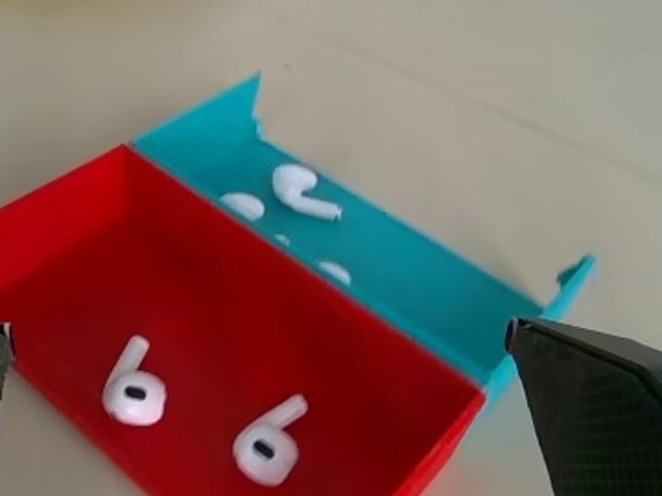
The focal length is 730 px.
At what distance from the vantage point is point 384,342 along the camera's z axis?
221mm

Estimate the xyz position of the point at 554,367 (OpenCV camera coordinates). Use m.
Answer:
(0.028, 0.015, 0.095)

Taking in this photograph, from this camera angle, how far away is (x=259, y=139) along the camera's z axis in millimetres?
324

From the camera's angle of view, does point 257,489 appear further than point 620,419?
Yes

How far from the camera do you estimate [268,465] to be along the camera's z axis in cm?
21.5

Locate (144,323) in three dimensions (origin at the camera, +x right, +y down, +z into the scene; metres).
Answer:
(-0.065, 0.026, 0.248)

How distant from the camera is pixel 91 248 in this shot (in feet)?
0.863

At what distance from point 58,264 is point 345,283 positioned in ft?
0.349

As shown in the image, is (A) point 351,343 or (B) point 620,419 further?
(A) point 351,343

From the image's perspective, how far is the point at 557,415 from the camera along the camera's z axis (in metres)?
0.093

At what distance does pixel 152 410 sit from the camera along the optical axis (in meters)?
0.219

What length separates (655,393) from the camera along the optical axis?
0.249 ft

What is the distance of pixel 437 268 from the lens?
0.971ft

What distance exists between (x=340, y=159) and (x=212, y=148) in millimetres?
68

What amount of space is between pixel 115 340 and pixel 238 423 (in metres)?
0.052

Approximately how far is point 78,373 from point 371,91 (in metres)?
0.229

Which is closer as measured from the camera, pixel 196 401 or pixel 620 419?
pixel 620 419

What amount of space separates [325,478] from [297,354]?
0.046 m

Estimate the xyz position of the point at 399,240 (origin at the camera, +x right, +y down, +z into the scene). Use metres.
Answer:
(0.027, -0.003, 0.304)

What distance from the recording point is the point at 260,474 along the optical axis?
213 mm
